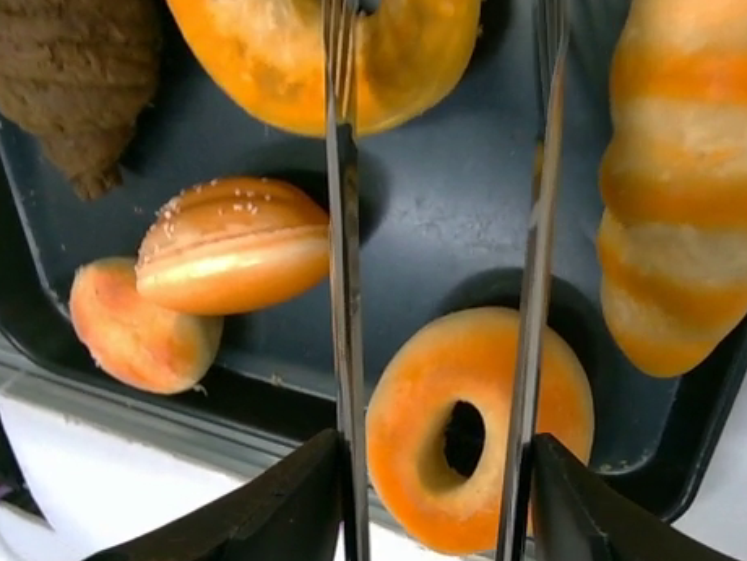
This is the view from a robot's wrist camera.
### Camera stays still; the long ridged roll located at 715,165 moves. Right or left to be horizontally centred?
left

### Against the black tray located at 444,187, is the round bun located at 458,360 down or up in the picture?
down

### Determine whether a 4 cm forward translation of the gripper moves the fingertips beyond the point level with the round bun.
no

### Versus the long ridged roll, is the round bun closer or farther in camera depth?
farther

### Regarding the picture, is the round bun down or up from the long ridged roll?
down

### To get to the round bun in this view, which way must the long ridged roll slide, left or right?
left

### If the robot picked up the long ridged roll, would it need to carry it left or right to reach the black tray located at 444,187?
left

